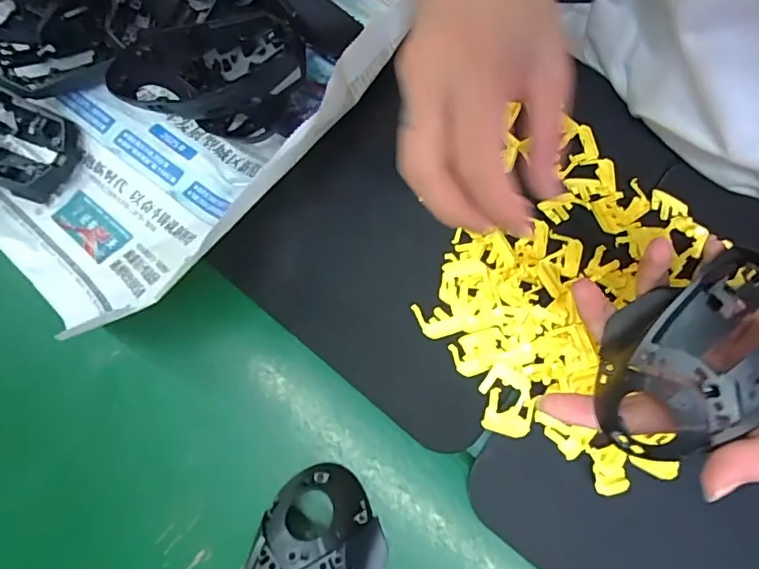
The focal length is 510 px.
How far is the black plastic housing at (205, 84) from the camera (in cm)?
33.9
